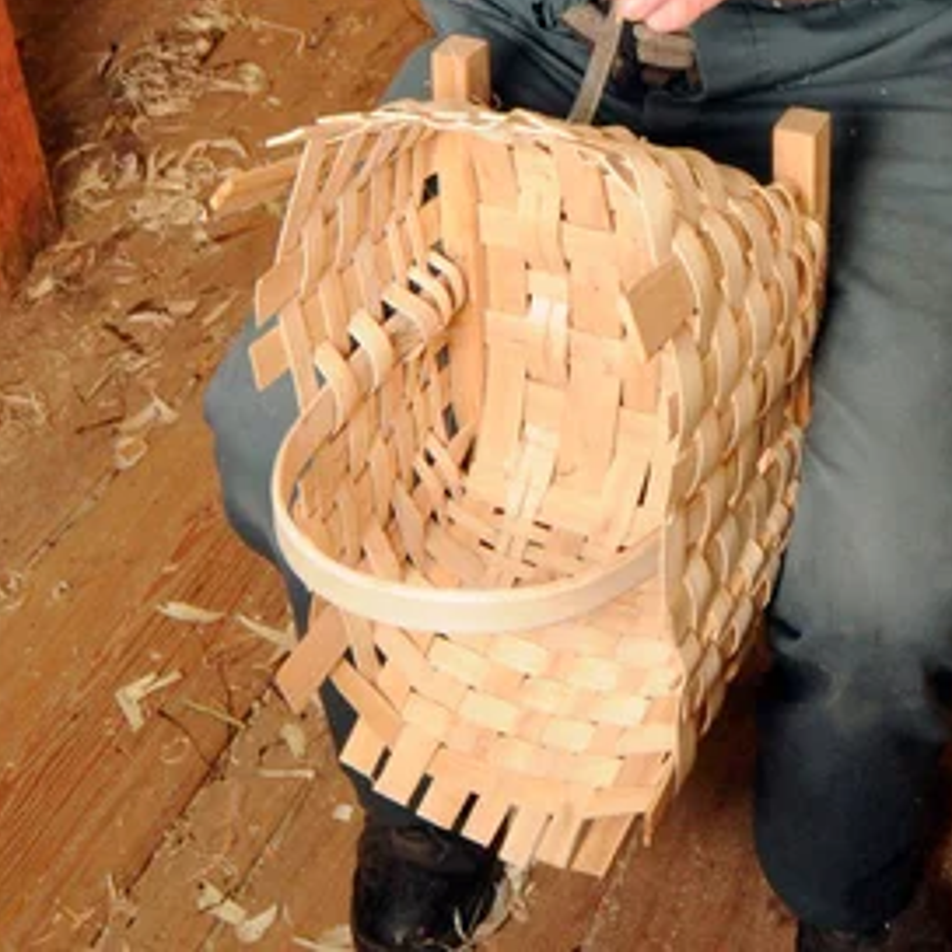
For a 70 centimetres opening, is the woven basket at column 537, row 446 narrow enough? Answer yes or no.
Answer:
yes
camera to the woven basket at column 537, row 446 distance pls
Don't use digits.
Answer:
one hundred eighty-seven centimetres
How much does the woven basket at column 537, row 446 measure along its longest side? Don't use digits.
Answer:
fifty centimetres
